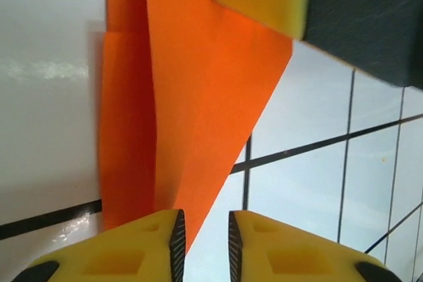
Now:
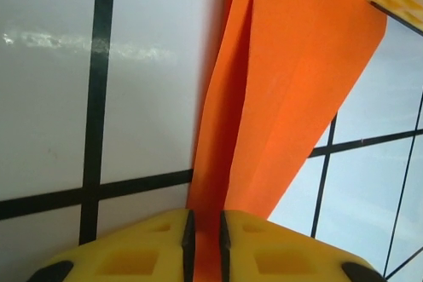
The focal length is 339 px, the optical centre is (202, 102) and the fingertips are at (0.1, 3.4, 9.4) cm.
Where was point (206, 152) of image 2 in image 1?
[116, 182]
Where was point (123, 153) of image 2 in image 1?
[15, 196]
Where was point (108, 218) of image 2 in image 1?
[5, 258]
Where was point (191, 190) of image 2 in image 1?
[104, 217]
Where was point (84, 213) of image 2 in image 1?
out of view
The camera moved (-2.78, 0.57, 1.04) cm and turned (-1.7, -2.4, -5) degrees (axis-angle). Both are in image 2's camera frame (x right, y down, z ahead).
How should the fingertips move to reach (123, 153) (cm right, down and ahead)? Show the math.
Match in image 1: (15, 196)
Lens distortion: small
Corrected for the turn = (15, 196) rotated by (1.7, 2.4, 5) degrees = (28, 168)
Parallax in x = 28 - 123 = -95 px
Pixels from centre = 28 - 202 = -174 px
Depth = (focal length * move right - pixels from centre * move ahead) / parallax = (339 * (-2.78) - (-174) * 1.04) / (-95) = (-942.42 - (-180.96)) / (-95) = -761.46 / (-95) = 8.0 cm
Right of the camera = (x - centre x) * depth / focal length = (123 - 202) * 8.0 / 339 = -1.9 cm
Down from the camera = (y - centre y) * depth / focal length = (153 - 102) * 8.0 / 339 = 1.2 cm
Offset = (right, down, depth) - fingertips = (-1.9, 1.2, 8.0) - (0.1, 3.4, 9.4) = (-2.0, -2.2, -1.4) cm
Between the fingers? no
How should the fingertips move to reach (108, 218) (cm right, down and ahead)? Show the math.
Match in image 1: (5, 258)
Lens distortion: small
Corrected for the turn = (5, 258) rotated by (1.7, 2.4, 5) degrees = (14, 226)
Parallax in x = 14 - 108 = -94 px
Pixels from centre = 14 - 202 = -188 px
Depth = (focal length * move right - pixels from centre * move ahead) / parallax = (339 * (-2.78) - (-188) * 1.04) / (-94) = (-942.42 - (-195.52)) / (-94) = -746.9 / (-94) = 7.9 cm
Right of the camera = (x - centre x) * depth / focal length = (108 - 202) * 7.9 / 339 = -2.2 cm
Down from the camera = (y - centre y) * depth / focal length = (218 - 102) * 7.9 / 339 = 2.7 cm
Offset = (right, down, depth) - fingertips = (-2.2, 2.7, 7.9) - (0.1, 3.4, 9.4) = (-2.3, -0.7, -1.5) cm
Between the fingers? maybe
